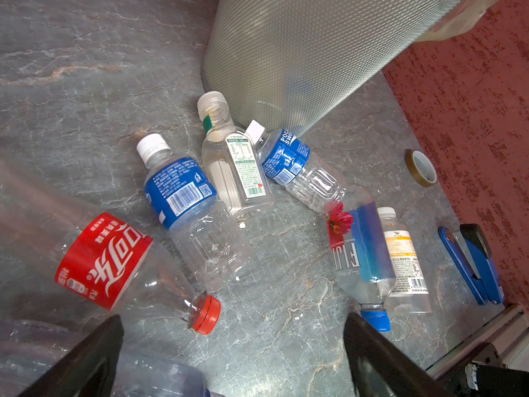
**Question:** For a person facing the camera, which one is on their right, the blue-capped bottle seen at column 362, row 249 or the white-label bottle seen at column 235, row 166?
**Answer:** The white-label bottle.

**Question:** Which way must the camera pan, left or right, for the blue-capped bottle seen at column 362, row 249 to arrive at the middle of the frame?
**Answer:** Right.

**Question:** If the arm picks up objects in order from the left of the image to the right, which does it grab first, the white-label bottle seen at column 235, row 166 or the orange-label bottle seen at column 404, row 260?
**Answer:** The white-label bottle.

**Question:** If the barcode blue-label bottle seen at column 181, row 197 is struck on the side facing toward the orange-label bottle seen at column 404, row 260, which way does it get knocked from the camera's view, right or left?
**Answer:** Left.

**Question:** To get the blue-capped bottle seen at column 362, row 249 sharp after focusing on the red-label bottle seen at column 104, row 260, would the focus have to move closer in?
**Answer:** No.

